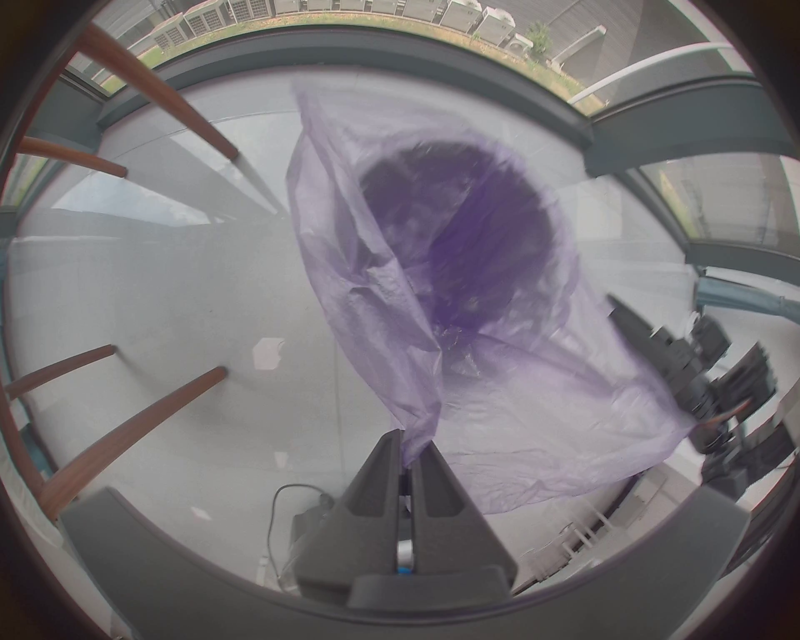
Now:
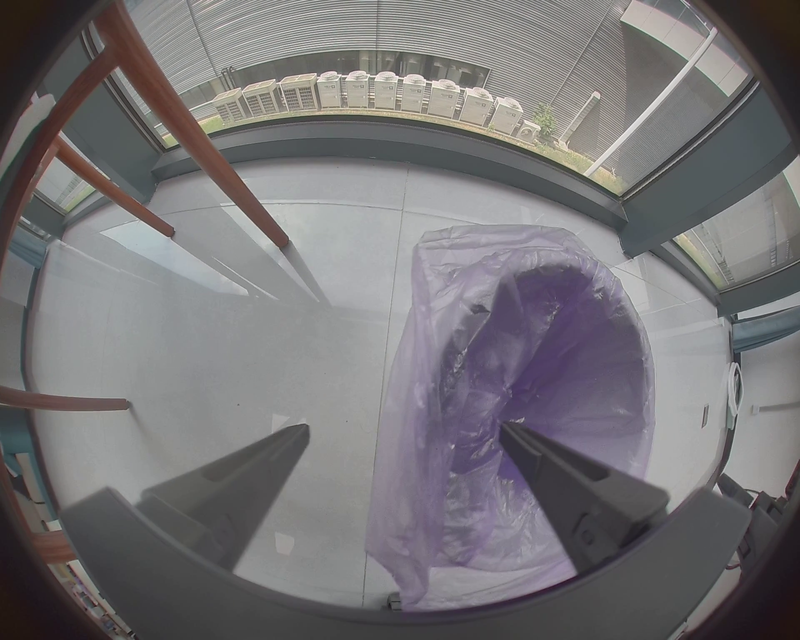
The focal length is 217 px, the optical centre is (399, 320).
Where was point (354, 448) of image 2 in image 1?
[320, 341]
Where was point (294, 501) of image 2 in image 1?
[274, 399]
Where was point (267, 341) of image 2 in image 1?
[231, 254]
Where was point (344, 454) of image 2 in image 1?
[312, 348]
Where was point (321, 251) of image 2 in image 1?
[274, 162]
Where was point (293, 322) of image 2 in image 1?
[253, 233]
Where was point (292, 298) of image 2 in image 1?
[250, 210]
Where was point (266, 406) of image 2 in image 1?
[237, 315]
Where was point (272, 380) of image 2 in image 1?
[240, 289]
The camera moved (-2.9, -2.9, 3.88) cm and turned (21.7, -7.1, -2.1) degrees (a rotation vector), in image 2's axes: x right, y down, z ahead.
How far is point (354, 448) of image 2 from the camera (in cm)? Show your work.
Match in image 1: (320, 341)
Lens distortion: too large to triangulate
Depth ≈ 30.7 cm
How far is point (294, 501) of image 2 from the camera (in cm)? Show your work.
Match in image 1: (274, 399)
Lens distortion: too large to triangulate
Depth ≈ 27.8 cm
